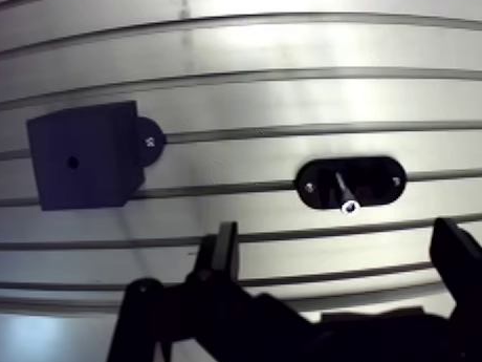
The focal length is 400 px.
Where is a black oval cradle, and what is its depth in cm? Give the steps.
Pixel: (379, 181)
Endpoints: (292, 184), (406, 184)
Span in the image = 406 - 292 = 114 px
True span ≈ 10.5 cm
Depth = focal length × true span / span in the image = 400 × 10.5 / 114 = 36.8 cm
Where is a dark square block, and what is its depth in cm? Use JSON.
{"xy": [85, 155], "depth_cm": 27.9}
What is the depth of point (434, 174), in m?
0.378
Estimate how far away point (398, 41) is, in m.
0.333
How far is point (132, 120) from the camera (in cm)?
32.2
